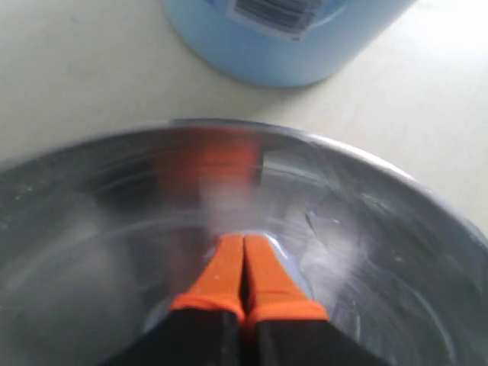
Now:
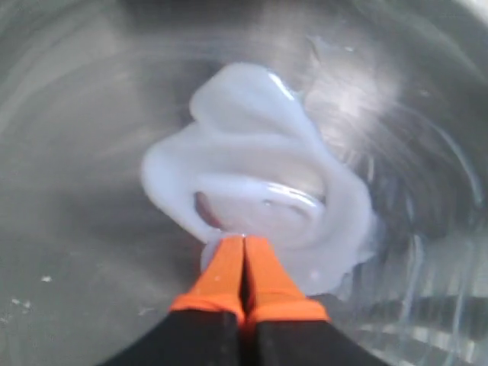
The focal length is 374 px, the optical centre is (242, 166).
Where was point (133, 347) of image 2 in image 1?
on the gripper
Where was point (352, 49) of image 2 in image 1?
[339, 222]
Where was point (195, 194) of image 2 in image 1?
hidden
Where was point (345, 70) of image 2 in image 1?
[333, 238]
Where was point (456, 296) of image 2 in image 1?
out of view
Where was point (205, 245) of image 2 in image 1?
out of view
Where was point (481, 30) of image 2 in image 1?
[438, 214]
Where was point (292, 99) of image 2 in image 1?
[290, 260]
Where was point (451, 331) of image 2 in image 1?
out of view
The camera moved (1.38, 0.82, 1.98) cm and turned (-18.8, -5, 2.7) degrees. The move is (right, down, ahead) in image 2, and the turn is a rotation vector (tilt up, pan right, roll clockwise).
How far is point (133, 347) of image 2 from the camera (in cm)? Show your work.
Same point in image 1: it moves with the camera, so can't triangulate
Estimated depth: about 6.2 cm
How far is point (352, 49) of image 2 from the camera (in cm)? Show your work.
Same point in image 1: (339, 222)
Lens distortion: small
Corrected for the turn = (339, 222) rotated by (18.8, 5, -2.7) degrees = (376, 92)
Shift in y = 92 - 49 = 43 px
Pixels from centre = 92 - 166 = -74 px
Depth = (focal length * move down - pixels from centre * move ahead) / shift = (374 * 0.82 - (-74) * 1.98) / 43 = (306.68 - (-146.52)) / 43 = 453.2 / 43 = 10.5 cm
